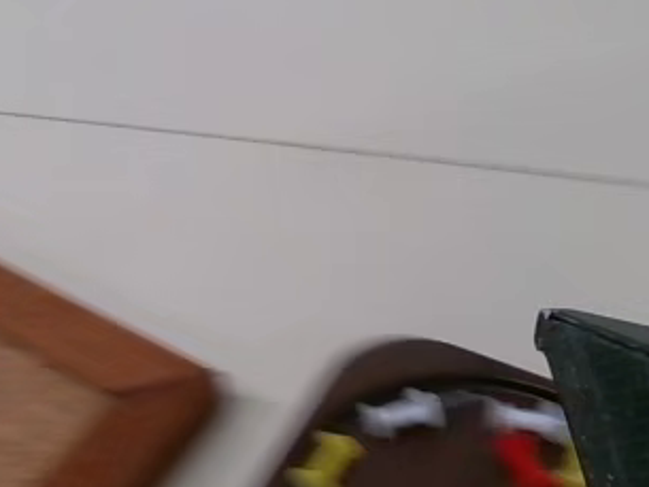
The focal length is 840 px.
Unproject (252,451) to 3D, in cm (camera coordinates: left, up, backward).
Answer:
(1.7, -4.8, -19.0)

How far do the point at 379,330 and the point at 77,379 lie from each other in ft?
0.25

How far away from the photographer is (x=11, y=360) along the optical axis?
0.654 ft

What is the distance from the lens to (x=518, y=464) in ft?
0.59

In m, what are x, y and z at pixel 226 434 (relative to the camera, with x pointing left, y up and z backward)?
(0.023, -0.045, -0.193)

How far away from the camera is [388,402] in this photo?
7.53 inches

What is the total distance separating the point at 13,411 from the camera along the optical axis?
18.8 centimetres

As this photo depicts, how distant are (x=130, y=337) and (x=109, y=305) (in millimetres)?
22

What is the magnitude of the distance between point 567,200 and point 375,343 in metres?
0.08

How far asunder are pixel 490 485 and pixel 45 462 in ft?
0.31

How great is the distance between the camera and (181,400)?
0.19m

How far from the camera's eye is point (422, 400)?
0.19 metres

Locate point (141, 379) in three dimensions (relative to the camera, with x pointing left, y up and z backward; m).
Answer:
(0.043, -0.032, -0.192)

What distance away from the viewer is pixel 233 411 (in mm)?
198

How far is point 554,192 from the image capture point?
255mm

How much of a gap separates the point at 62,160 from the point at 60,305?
0.240 ft

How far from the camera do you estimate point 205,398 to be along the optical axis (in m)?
0.19

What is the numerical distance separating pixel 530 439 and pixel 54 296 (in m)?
0.12
